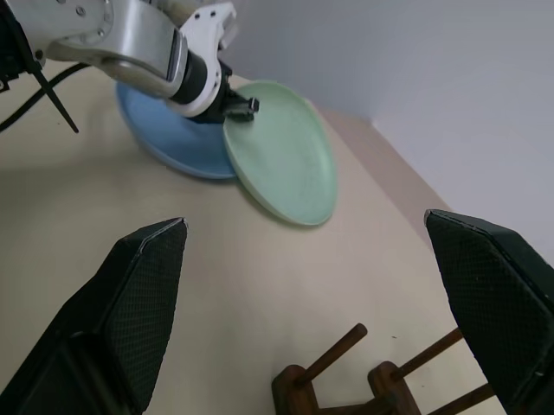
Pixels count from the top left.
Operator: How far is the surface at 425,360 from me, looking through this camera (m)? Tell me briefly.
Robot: 0.260 m, roughly.
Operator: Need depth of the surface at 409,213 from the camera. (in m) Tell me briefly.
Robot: 0.570 m from the camera.
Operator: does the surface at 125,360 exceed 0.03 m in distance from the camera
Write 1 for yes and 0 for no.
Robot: 1
